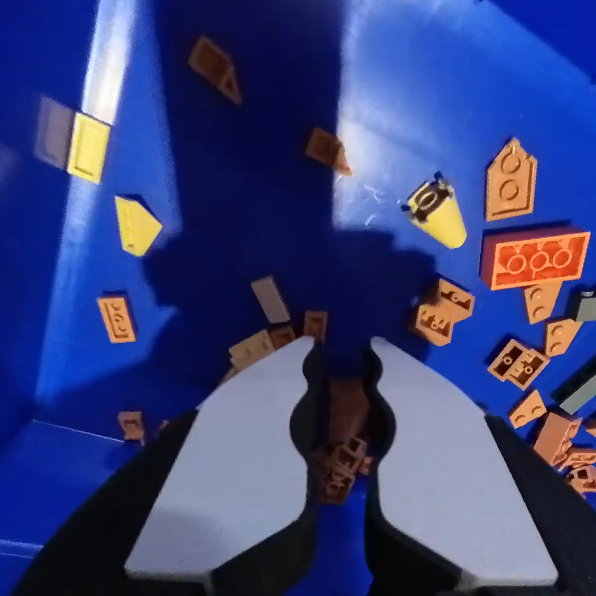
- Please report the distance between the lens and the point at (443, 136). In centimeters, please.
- That's 13.6 centimeters.
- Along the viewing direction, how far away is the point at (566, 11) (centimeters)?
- The depth is 11.0 centimeters.
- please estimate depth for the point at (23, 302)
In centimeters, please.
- Roughly 13.5 centimeters from the viewpoint.
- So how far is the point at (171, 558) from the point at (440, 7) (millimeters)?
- 144 millimeters
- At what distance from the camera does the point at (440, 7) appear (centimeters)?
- Approximately 12.5 centimeters.
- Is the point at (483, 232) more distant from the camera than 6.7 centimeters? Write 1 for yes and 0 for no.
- 1
